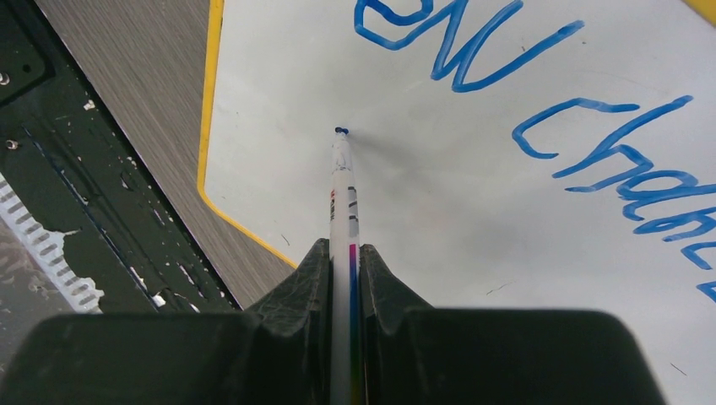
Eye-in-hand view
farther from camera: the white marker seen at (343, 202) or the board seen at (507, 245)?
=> The board, it's more distant.
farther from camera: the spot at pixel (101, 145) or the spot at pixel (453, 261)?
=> The spot at pixel (101, 145), it's more distant.
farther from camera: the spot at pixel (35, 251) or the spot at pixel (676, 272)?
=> The spot at pixel (35, 251), it's more distant.
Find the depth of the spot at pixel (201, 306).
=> I'd estimate 33.6 cm.
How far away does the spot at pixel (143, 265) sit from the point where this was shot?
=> 32.7 cm from the camera.
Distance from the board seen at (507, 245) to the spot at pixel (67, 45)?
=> Looks like 36.1 cm.
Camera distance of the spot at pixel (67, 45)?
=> Around 29.4 cm.
